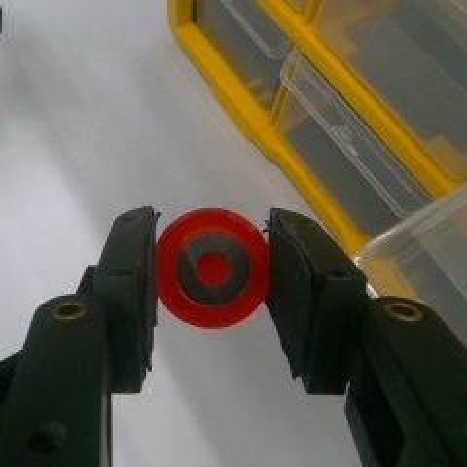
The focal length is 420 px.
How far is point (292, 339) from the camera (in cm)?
8.8
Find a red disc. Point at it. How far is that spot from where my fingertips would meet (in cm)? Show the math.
Where the fingertips would meet: pixel (211, 258), depth ≈ 11.2 cm
Red disc: pixel (205, 220), depth ≈ 10.3 cm
Forward = object depth - fingertip depth = 10.3 - 11.2 = -0.9 cm
Right of the fingertips ≈ -0.2 cm
Down from the fingertips ≈ -1.0 cm
Total distance = √(forward² + right² + down²) = √((-0.9)² + (-0.2)² + (-1.0)²) = 1.4 cm
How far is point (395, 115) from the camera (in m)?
0.210
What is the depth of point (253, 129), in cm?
32.5
